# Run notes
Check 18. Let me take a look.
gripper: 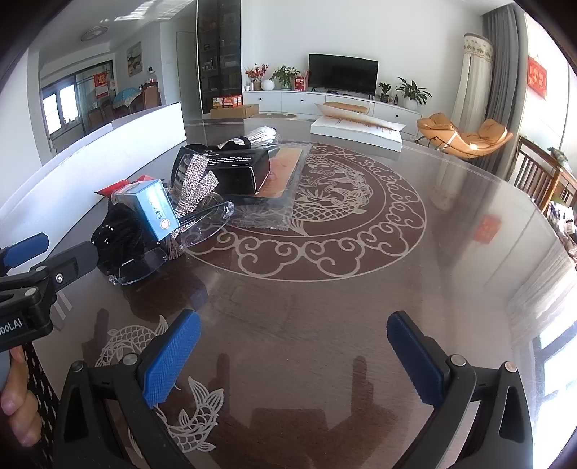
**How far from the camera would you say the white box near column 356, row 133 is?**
41.6 cm.

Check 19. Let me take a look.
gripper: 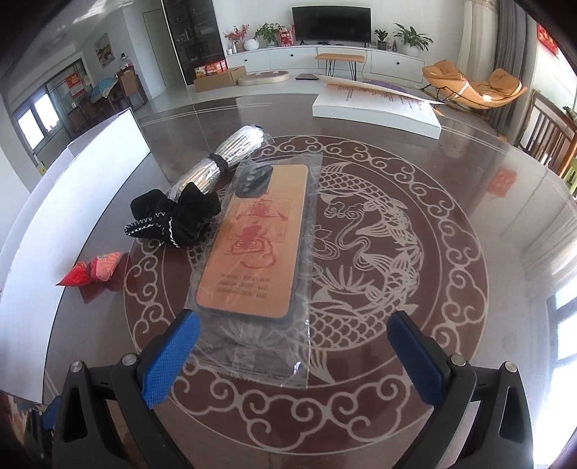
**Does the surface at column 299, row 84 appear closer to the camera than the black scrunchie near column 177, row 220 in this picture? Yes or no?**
No.

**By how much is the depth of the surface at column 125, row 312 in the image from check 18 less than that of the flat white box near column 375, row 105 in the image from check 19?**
13.8 cm.

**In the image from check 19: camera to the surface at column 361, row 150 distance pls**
24.7 cm.

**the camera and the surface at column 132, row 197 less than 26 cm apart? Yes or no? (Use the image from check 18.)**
Yes.

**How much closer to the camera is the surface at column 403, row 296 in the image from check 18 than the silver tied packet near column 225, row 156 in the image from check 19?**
6.5 cm.

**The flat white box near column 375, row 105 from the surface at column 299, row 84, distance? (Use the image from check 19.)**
223.3 cm.

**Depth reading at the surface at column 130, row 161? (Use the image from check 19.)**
28.6 cm.

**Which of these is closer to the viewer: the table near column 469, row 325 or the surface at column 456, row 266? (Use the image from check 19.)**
The table near column 469, row 325.

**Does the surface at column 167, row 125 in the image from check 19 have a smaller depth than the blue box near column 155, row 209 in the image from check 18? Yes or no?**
No.

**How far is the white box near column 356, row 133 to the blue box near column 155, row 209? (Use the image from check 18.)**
42.6 cm.

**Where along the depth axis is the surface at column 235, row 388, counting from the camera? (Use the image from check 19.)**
12.5 cm.

